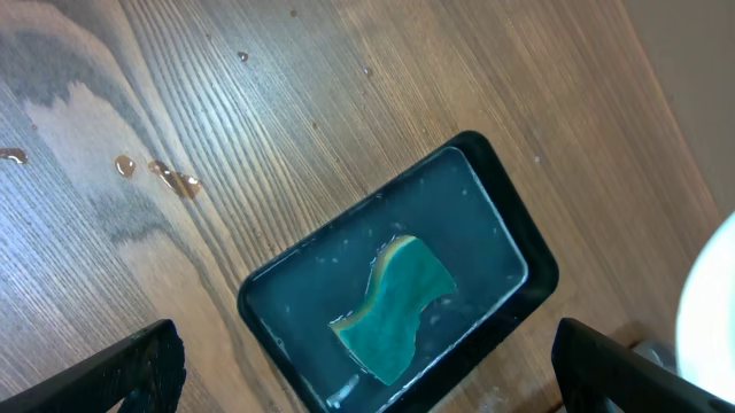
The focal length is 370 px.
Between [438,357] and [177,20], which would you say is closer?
[177,20]

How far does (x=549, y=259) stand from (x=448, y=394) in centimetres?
18.0

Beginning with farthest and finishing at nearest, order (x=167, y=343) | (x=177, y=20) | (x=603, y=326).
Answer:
(x=603, y=326) > (x=177, y=20) > (x=167, y=343)

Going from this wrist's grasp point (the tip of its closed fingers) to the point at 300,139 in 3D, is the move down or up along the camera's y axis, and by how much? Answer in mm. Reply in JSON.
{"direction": "up", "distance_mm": 96}

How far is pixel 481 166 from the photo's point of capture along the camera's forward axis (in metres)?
0.398

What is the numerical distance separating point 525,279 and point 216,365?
1.044ft

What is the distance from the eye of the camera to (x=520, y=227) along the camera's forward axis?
408mm

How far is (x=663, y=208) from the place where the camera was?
1.597 feet

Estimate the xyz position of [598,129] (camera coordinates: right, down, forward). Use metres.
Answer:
(0.287, -0.098, 0.461)

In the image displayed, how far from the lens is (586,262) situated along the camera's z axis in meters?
0.438

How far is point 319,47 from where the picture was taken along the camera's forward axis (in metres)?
0.352

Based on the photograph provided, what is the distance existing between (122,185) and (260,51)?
0.162 meters

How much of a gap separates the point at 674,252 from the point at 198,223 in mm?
577

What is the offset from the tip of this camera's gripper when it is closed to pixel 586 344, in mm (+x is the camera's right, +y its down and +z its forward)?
(49, -4, -14)

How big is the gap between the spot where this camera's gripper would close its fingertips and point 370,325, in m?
0.241

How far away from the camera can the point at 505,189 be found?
0.404m

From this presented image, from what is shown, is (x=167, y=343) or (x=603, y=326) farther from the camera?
(x=603, y=326)

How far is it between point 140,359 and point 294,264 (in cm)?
25.3

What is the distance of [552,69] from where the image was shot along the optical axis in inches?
17.48

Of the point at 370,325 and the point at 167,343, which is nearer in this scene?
the point at 167,343

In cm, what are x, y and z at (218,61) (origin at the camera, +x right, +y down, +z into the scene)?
(-13.0, -12.7, 32.1)

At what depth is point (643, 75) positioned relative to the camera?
19.45 inches

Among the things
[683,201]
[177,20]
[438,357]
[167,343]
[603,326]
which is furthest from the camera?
[683,201]

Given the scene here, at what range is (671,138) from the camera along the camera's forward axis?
50.2 cm

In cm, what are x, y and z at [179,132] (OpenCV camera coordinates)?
(-15.7, -6.3, 30.8)

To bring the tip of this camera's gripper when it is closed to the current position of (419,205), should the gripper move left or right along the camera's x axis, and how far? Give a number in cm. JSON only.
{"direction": "right", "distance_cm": 5.2}

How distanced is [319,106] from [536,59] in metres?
0.273
